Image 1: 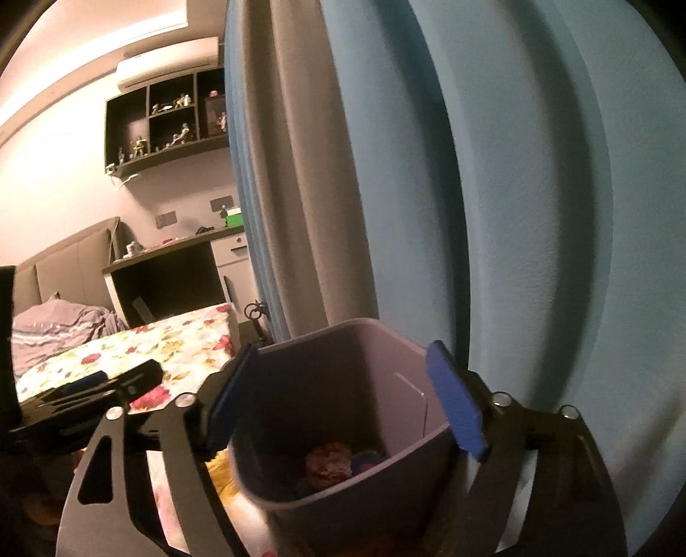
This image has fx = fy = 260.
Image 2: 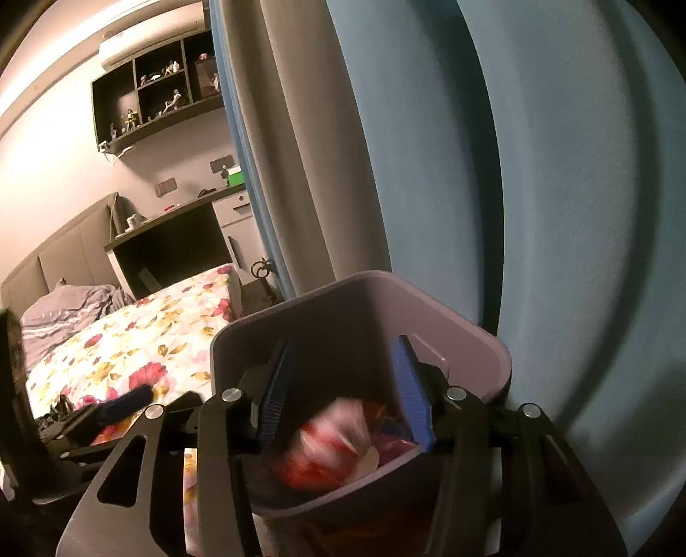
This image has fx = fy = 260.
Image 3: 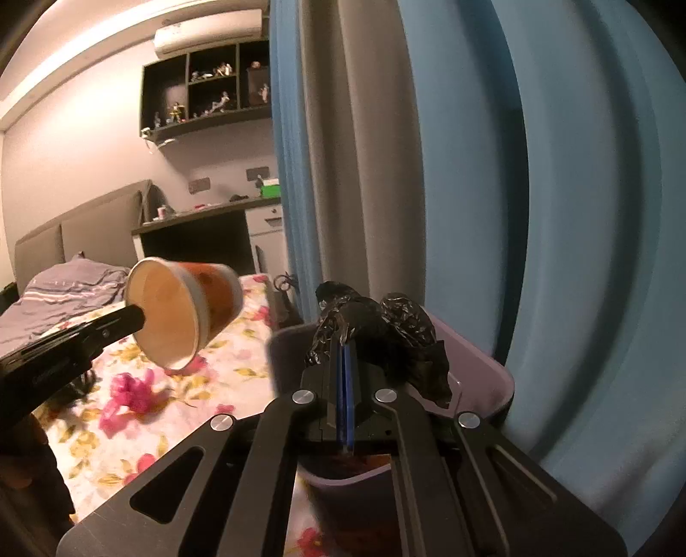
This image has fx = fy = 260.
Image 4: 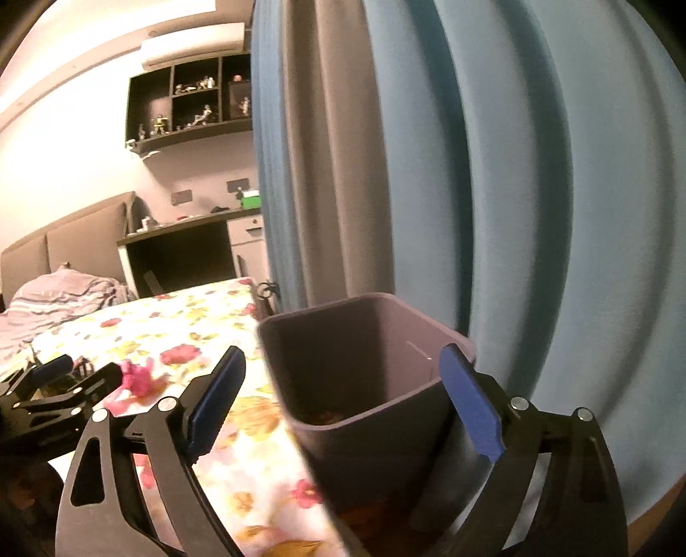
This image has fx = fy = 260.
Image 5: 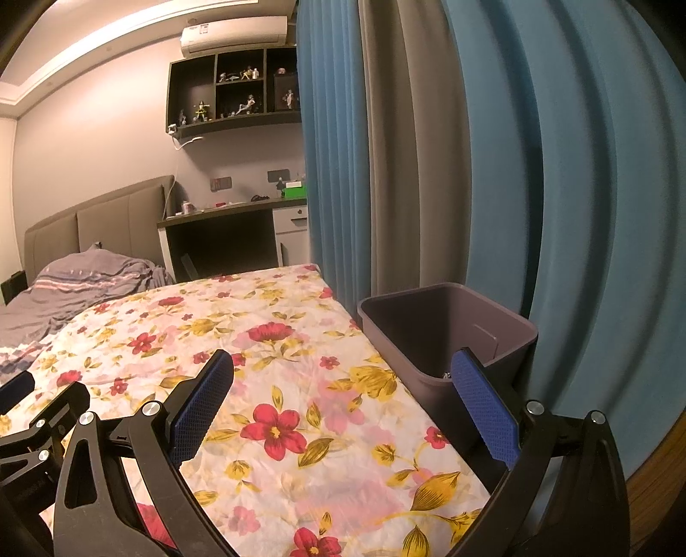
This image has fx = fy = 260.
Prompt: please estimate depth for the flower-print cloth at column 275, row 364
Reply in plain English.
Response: 36.2 cm or so.

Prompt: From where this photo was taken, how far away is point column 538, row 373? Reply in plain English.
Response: That's 30.2 cm.

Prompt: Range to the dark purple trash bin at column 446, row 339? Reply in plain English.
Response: Around 53.1 cm.

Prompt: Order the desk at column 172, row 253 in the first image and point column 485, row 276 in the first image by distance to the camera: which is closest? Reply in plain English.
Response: That's point column 485, row 276 in the first image.

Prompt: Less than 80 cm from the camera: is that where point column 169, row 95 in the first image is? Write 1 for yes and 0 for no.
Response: 0

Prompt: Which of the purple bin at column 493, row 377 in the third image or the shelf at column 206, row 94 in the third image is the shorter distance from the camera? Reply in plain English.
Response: The purple bin is closest.

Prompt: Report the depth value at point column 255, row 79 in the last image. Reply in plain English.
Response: It's 138.3 cm away.

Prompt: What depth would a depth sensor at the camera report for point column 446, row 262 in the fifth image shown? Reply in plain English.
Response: 51.4 cm from the camera.

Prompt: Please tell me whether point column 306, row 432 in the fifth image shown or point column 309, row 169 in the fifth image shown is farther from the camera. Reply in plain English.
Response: Probably point column 309, row 169 in the fifth image shown.

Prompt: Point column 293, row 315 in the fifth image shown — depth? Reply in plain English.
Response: Roughly 50.2 cm from the viewpoint.

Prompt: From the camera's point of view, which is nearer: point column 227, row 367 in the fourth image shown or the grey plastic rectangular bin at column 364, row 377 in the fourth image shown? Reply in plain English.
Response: Point column 227, row 367 in the fourth image shown.

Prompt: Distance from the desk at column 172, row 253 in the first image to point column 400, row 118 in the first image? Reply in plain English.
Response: Approximately 156.6 cm.

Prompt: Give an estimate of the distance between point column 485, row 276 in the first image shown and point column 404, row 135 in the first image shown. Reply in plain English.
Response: Estimated: 14.1 cm.

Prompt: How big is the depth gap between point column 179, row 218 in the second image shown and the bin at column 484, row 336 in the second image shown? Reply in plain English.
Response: Around 111.3 cm deeper.

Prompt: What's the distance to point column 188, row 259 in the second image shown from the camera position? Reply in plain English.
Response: It's roughly 145.8 cm from the lens.

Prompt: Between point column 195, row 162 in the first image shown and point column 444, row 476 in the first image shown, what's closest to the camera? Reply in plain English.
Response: Point column 444, row 476 in the first image shown sits closer.

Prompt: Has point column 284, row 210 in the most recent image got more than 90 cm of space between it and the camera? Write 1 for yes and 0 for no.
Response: 1

